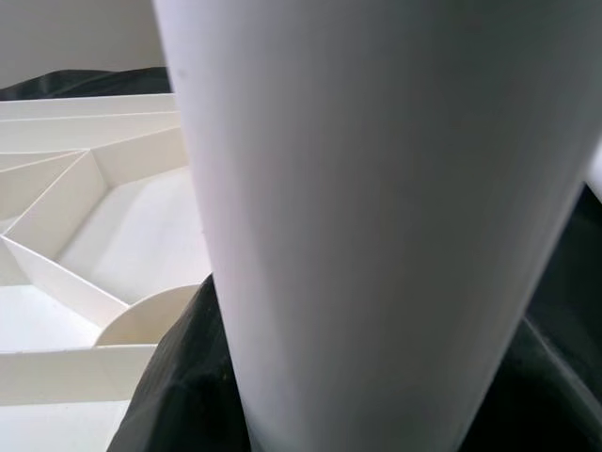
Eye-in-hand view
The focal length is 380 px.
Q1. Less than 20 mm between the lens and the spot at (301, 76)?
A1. no

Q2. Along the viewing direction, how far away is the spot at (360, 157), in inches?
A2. 1.7

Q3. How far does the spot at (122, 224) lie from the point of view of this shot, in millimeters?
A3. 294

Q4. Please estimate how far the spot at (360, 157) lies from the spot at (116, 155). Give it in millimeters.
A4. 328

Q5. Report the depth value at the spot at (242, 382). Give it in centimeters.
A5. 6.1

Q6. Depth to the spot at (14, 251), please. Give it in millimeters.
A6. 240

